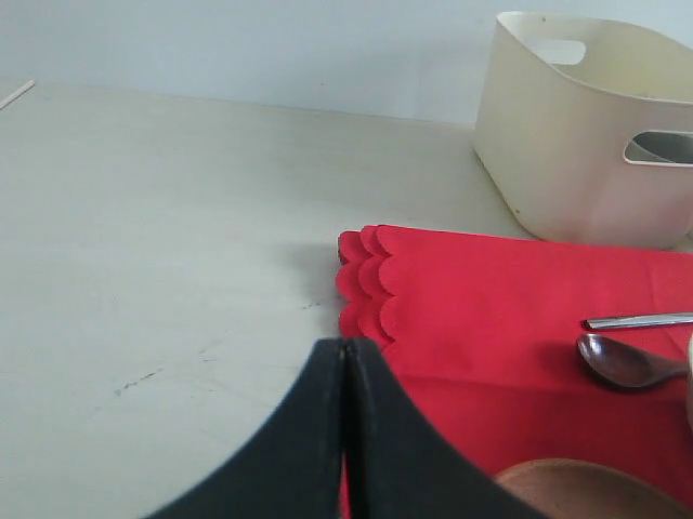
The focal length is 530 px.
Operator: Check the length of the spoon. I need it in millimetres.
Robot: My estimate is 60mm.
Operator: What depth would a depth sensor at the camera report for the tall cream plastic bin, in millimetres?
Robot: Around 425mm.
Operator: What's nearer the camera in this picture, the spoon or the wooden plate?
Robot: The wooden plate is nearer.
